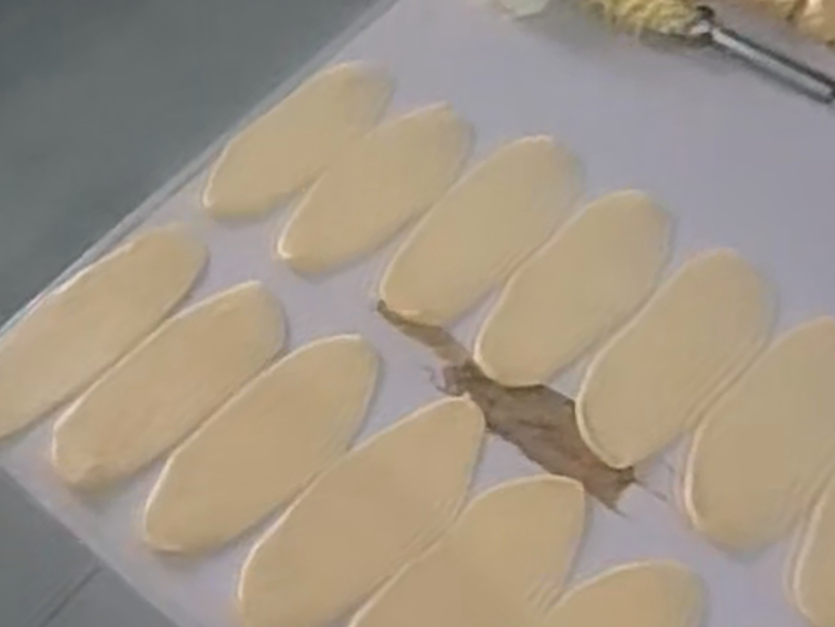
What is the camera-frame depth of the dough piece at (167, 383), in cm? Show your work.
Opposite edges: (60, 477), (271, 293)
Physical size across the line of sight ~ 18.8 cm
Size in pixels = sqrt((271 - 60)**2 + (477 - 293)**2) = 280 px
Focal length ~ 1180 px
Distance = focal length * physical size / size in pixels = 1180 * 18.8 / 280 = 79.2 cm
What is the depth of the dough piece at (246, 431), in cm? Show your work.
Opposite edges: (150, 546), (373, 348)
Physical size across the line of sight ~ 19.0 cm
Size in pixels = sqrt((373 - 150)**2 + (546 - 348)**2) = 298 px
Distance = focal length * physical size / size in pixels = 1180 * 19.0 / 298 = 75.2 cm
